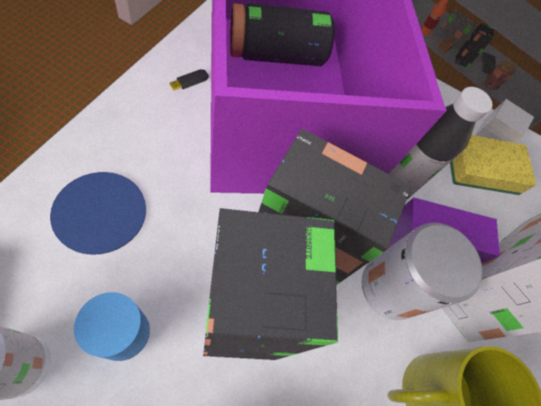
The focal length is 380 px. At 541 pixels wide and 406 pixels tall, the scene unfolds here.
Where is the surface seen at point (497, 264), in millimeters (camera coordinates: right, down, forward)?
(227, 61, 376)

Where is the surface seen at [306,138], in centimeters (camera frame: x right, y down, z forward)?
(2.9, -5.2, 30.1)

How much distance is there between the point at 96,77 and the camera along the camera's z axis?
1512 millimetres

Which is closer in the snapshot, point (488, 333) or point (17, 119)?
point (488, 333)

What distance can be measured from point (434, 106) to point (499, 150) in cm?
24.5

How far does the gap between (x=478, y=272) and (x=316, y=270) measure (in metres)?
0.196

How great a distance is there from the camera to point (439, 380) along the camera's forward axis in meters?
0.330

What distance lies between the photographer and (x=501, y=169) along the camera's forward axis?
495 mm

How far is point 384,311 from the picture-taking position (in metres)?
0.400

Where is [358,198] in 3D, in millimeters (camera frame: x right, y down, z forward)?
(67, -4, 285)

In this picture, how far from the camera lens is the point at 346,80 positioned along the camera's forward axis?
53.8 centimetres

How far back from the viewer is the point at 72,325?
0.361m

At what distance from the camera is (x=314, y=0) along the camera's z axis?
54.7 cm

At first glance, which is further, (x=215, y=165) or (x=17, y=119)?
(x=17, y=119)

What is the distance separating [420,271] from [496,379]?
13.9cm

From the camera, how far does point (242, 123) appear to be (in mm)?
327

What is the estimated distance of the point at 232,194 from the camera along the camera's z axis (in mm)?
449

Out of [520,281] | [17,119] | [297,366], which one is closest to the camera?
[520,281]

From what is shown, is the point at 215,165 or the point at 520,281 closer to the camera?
the point at 520,281

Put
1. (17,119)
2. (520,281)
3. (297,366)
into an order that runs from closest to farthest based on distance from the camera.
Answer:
(520,281)
(297,366)
(17,119)

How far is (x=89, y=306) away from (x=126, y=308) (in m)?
0.029

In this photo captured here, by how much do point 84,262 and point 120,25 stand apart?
1.582 m

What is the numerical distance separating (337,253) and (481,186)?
1.008 feet
